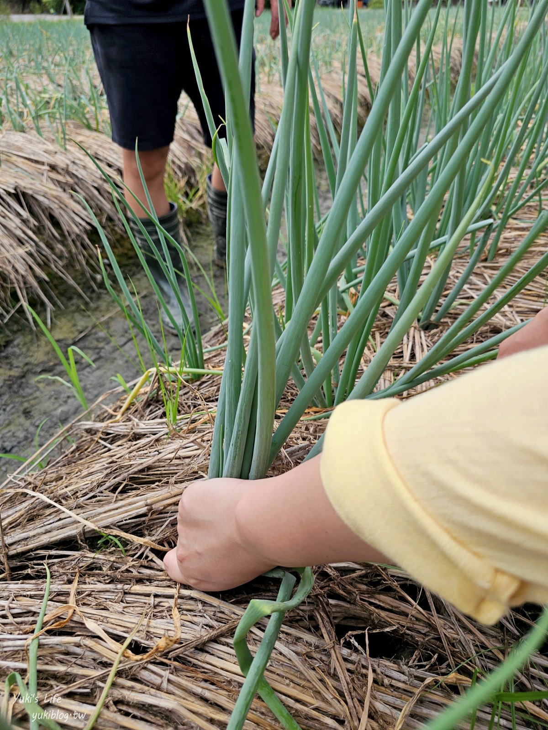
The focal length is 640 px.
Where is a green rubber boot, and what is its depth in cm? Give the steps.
Pixel: (155, 267)
Edge pixels: (160, 216), (181, 328)
Size in the image = √((181 - 160)² + (328 - 216)²) = 114 px
True size ≈ 32.6 cm
Distance = focal length × true size / size in the image = 640 × 32.6 / 114 = 183.0 cm
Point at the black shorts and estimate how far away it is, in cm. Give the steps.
Pixel: (158, 79)
Edge pixels: (102, 83), (254, 71)
Size in the image = √((254 - 102)² + (83 - 71)²) = 152 px
True size ≈ 34.7 cm
Distance = focal length × true size / size in the image = 640 × 34.7 / 152 = 146.1 cm
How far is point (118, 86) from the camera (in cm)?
145.0
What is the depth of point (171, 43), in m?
1.427
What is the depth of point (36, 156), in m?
1.938
